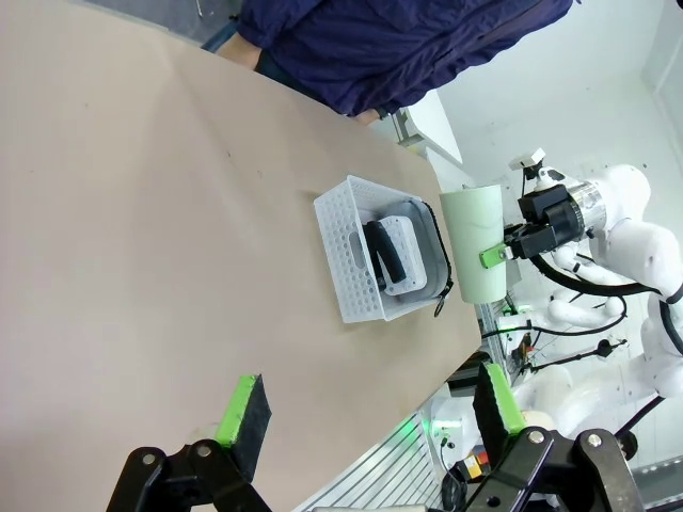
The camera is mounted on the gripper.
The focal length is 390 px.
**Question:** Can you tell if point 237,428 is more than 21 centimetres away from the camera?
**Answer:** No

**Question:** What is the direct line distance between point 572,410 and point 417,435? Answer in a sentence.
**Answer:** The direct distance between point 572,410 and point 417,435 works out to 38.9 centimetres.

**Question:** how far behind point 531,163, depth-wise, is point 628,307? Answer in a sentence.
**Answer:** Taking point 531,163 as the reference, point 628,307 is farther away by 200.2 centimetres.

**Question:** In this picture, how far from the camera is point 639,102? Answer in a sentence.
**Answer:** The estimated depth of point 639,102 from the camera is 235.7 centimetres.

